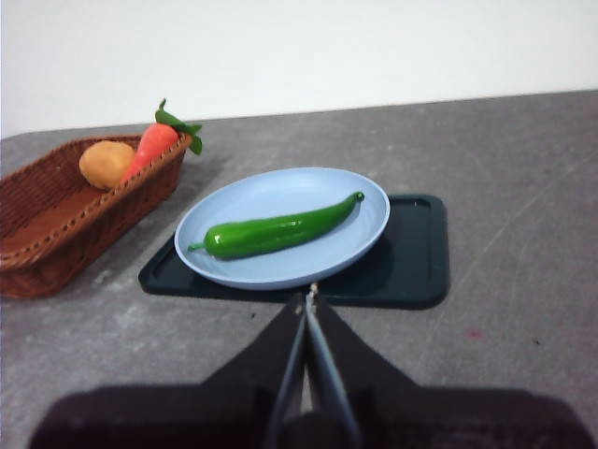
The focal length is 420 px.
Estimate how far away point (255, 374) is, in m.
0.083
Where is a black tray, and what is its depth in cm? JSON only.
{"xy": [402, 273], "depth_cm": 33.9}
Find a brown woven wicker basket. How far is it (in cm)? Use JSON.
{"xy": [76, 228], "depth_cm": 36.3}
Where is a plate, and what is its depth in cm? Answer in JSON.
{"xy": [291, 191], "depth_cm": 46.5}
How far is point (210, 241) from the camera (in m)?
0.367
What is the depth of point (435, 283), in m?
0.319
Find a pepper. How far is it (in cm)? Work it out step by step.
Location: (235, 238)
Endpoints: (193, 250), (349, 213)
Size in the image = √((349 − 193)² + (250 − 213)²) = 160 px
Actual size ≈ 15.0 cm
Depth = focal length × actual size ÷ size in the image = 420 × 15.0 ÷ 160 = 39.4 cm
